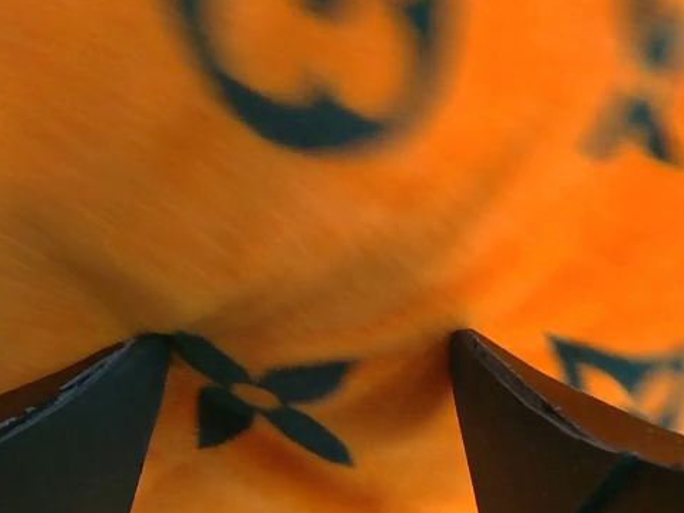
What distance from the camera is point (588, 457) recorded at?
0.231 ft

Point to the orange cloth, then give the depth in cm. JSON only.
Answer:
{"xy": [303, 182], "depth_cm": 12.6}

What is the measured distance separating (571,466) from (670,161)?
9.9cm

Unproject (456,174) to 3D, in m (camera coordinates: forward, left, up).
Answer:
(0.131, -0.027, 0.019)

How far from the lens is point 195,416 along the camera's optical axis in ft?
0.477

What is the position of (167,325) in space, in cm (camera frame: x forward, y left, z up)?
(13.5, 4.3, -1.7)

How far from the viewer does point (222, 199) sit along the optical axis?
0.410 feet

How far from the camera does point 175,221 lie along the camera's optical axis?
0.410 feet

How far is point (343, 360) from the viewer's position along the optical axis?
0.475ft

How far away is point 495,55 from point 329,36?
0.121 feet

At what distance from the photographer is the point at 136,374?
124 mm

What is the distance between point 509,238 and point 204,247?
0.242 ft

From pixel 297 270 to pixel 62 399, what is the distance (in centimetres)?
5.8

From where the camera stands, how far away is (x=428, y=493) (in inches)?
6.54

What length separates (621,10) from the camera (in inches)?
4.92
